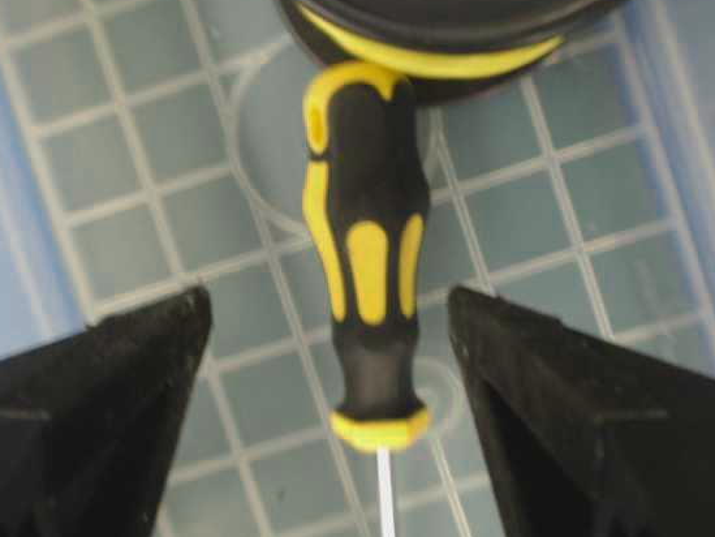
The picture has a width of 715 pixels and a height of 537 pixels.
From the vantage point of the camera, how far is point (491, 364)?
0.126m

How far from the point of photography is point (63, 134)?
0.229m

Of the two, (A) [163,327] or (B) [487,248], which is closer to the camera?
(A) [163,327]

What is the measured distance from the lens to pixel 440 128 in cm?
22.2

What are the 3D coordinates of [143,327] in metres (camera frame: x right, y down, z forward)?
(-0.031, 0.009, 0.121)

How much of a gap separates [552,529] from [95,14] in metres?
0.177

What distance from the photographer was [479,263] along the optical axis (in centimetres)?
22.8

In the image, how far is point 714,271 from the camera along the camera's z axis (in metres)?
0.223

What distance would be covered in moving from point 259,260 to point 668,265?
0.356 feet

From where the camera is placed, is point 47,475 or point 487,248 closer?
point 47,475

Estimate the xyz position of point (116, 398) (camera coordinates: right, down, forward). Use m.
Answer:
(-0.030, 0.016, 0.106)

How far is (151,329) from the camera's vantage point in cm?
12.1

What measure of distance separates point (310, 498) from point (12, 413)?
16.4 centimetres

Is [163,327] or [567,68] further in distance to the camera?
[567,68]

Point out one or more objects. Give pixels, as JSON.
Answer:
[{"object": "chunky yellow-and-black-handled screwdriver", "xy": [362, 276]}]

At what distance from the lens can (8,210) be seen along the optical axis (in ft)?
0.765

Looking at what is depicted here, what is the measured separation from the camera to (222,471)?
242 millimetres

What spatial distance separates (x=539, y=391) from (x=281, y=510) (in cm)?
15.6
